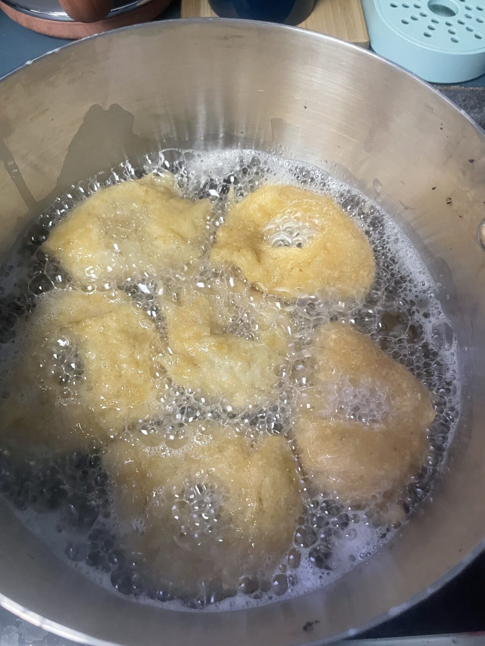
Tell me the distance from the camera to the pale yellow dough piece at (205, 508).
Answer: 311 millimetres
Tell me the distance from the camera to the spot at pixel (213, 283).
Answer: 366 millimetres
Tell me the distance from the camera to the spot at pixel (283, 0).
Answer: 363 millimetres
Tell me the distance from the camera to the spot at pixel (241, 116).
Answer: 386 millimetres
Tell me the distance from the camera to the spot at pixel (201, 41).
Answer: 341 millimetres
